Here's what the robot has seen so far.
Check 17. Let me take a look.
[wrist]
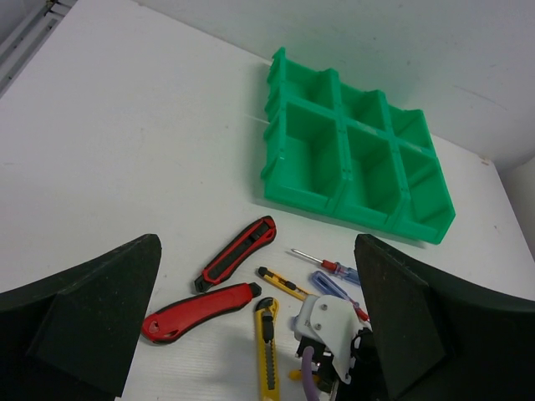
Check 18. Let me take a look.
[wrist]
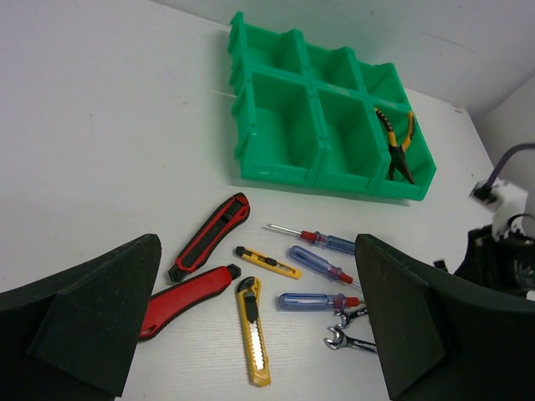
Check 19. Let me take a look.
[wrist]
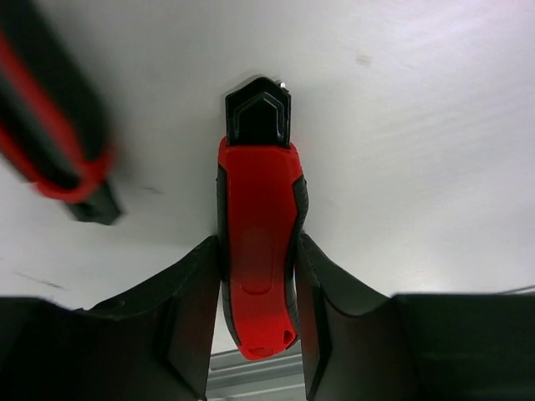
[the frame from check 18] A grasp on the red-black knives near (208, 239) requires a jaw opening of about 3.0 cm.
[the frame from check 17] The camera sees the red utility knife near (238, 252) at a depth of 44.1 cm.
